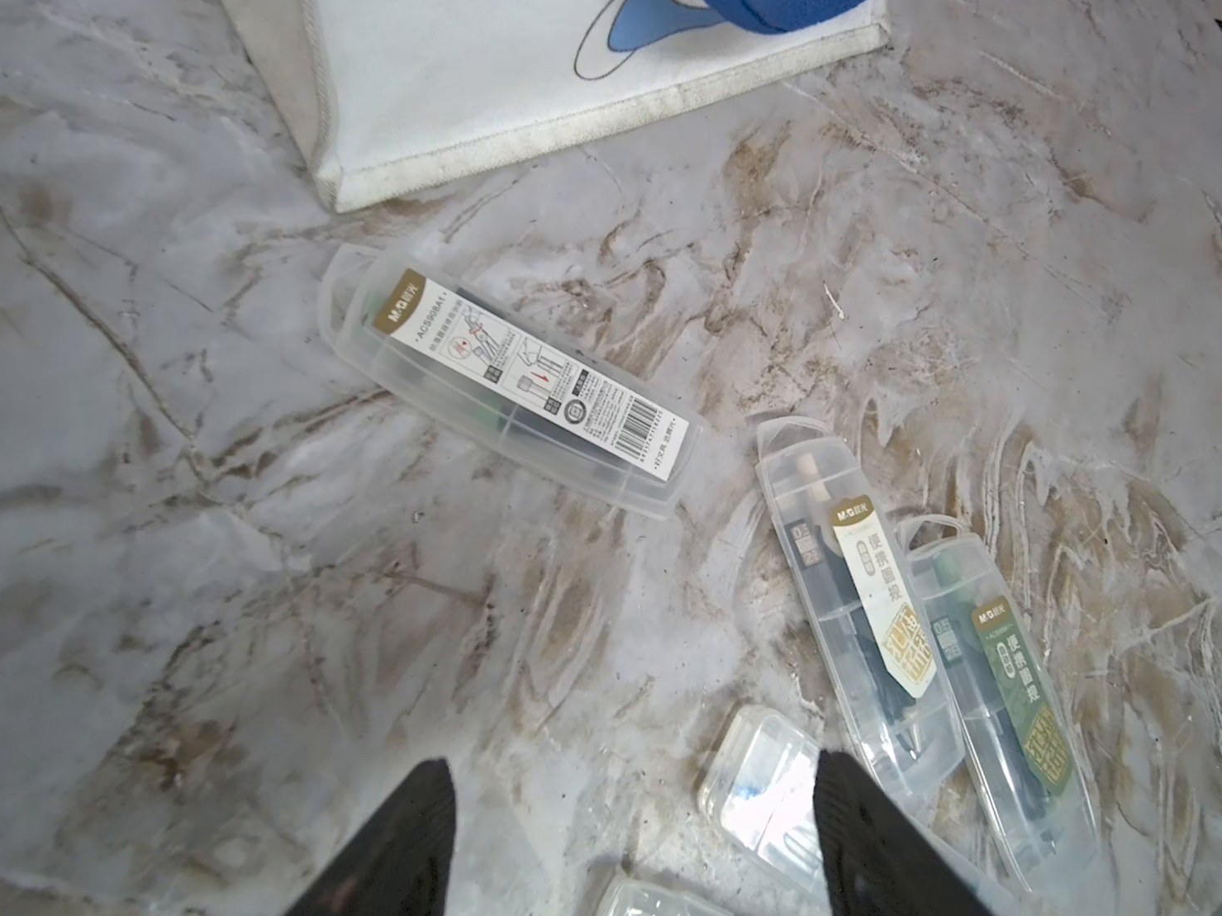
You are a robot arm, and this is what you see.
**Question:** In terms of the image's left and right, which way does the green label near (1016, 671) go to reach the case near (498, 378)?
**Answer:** left

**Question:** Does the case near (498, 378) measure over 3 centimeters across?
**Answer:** Yes.

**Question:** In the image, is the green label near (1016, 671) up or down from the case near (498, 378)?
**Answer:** down

